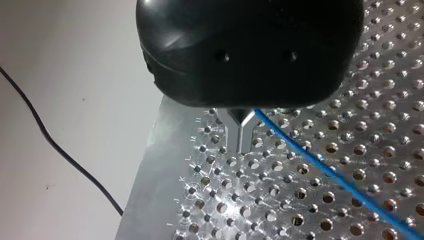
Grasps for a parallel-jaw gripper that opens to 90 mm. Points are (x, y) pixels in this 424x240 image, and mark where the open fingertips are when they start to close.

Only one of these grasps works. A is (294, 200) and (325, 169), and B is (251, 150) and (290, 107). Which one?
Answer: B

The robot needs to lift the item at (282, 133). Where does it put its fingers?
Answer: [[291, 170], [320, 140]]

